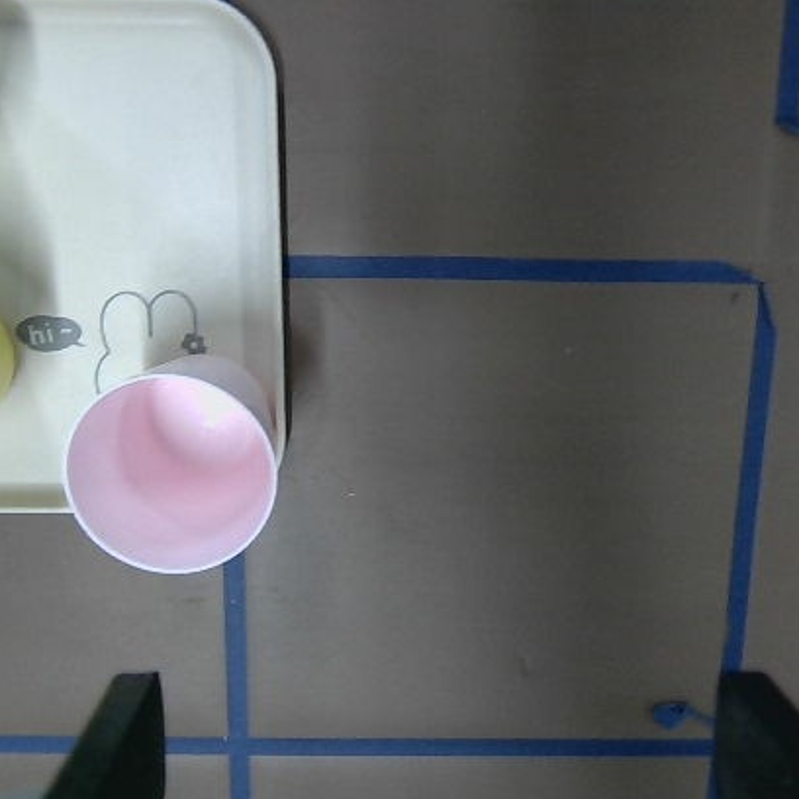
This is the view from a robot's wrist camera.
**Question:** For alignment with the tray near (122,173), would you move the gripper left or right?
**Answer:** left

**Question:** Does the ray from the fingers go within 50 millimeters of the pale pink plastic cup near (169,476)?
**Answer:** no

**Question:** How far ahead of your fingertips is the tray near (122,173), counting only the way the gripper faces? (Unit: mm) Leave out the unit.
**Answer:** 239

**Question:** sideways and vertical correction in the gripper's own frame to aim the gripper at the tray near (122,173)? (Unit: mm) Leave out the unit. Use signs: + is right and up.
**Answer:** -123, 112

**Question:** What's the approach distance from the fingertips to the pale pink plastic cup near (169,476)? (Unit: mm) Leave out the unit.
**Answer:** 237

